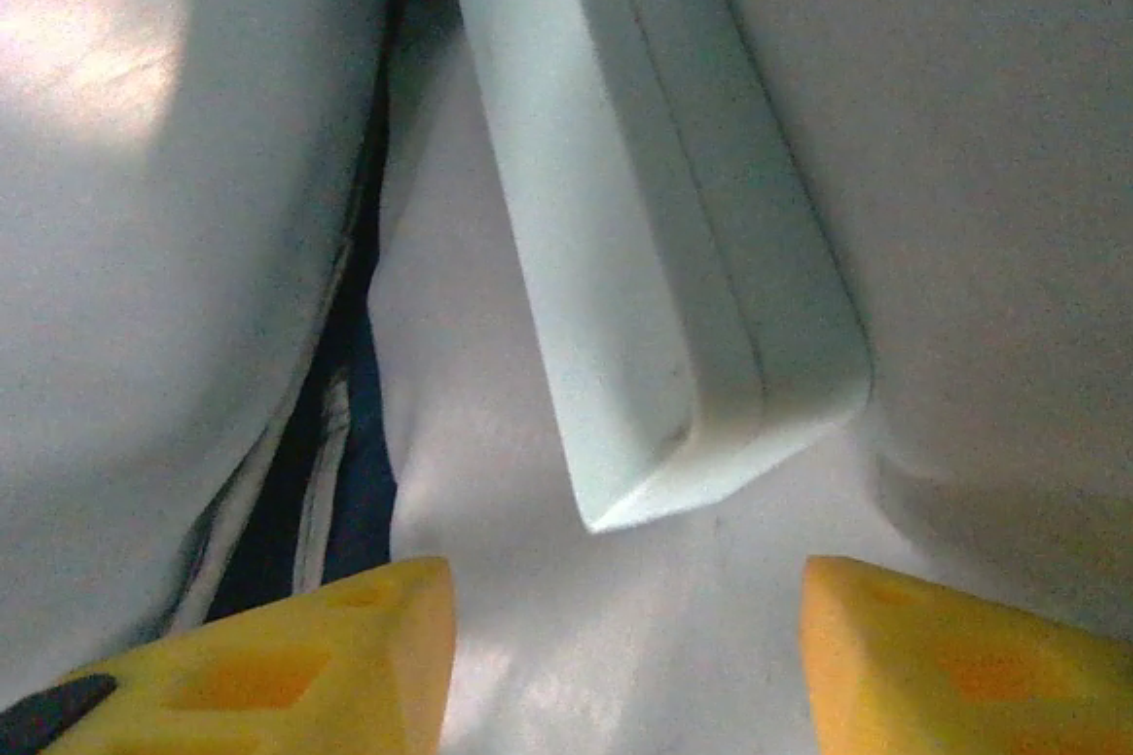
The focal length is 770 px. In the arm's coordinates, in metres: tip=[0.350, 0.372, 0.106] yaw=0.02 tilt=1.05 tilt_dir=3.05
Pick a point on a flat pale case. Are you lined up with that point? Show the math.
Flat pale case: at (643, 220)
Where the gripper would land if lowered straight down: (828, 511)
Error right in the picture ≈ -0.009 m
Error up in the picture ≈ 0.044 m
Picture right, in the arm's axes = (cos(yaw), sin(yaw)) = (cos(0.02), sin(0.02)) = (1.000, 0.020)
Picture up, in the arm's axes = (-sin(yaw), cos(yaw)) = (-0.020, 1.000)
Move = error right × picture right + error up × picture up = -0.009 × (1.000, 0.020) + 0.044 × (-0.020, 1.000) = (-0.010, 0.044) m
Goal = tip + move = (0.350, 0.372) + (-0.010, 0.044) = (0.340, 0.416) m
Distance to move = √((-0.010)² + 0.044²) = 0.045 m
Lined up (within 0.02 m)? 0.045 ≥ 0.02, so no
